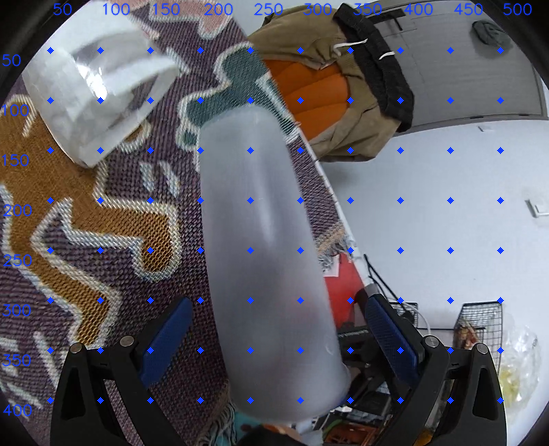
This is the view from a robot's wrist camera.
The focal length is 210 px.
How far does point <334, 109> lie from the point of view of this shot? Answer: Roughly 56.4 cm from the viewpoint.
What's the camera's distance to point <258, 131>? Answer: 11.7 cm from the camera.
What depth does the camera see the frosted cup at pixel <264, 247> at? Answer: Roughly 10.7 cm from the viewpoint.
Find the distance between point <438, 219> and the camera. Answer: Its depth is about 58.1 cm.
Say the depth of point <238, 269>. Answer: Estimated at 10.5 cm.
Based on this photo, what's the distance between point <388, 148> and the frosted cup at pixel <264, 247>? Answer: I get 130.5 cm.
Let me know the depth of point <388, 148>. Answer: Somewhere near 108.0 cm.
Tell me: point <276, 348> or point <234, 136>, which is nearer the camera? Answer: Point <276, 348> is closest.
